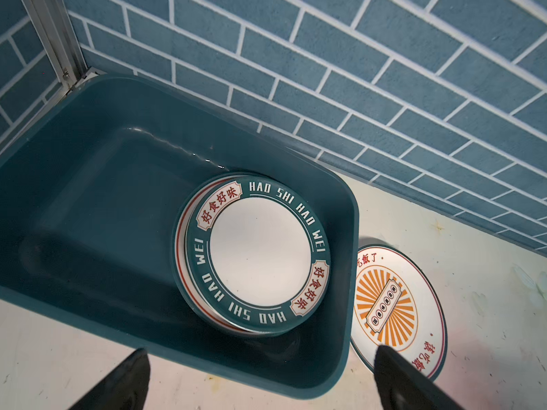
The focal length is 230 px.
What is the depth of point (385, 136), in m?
0.381
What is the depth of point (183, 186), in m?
0.317
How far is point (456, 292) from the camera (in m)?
0.398
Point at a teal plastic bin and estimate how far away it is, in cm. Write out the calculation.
Pixel: (56, 232)
Endpoints: (123, 343), (209, 112)
Span in pixels = √((209 - 123)² + (343 - 112)²) = 246 px
Real span ≈ 25.1 cm
Depth = focal length × real span / span in pixels = 230 × 25.1 / 246 = 23.5 cm
